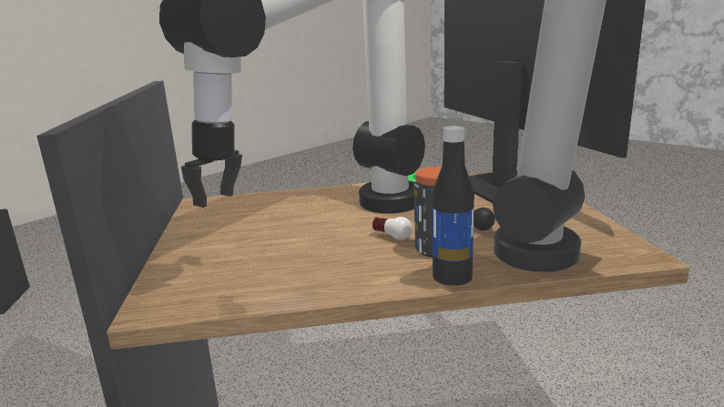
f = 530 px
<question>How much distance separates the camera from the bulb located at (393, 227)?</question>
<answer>approximately 93.4 centimetres</answer>
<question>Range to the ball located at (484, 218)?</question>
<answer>approximately 95.0 centimetres</answer>
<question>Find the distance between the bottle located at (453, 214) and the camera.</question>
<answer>approximately 74.7 centimetres</answer>
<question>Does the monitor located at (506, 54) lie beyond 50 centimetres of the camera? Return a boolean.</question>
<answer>true</answer>
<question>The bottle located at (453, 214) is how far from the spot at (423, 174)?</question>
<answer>approximately 12.2 centimetres</answer>
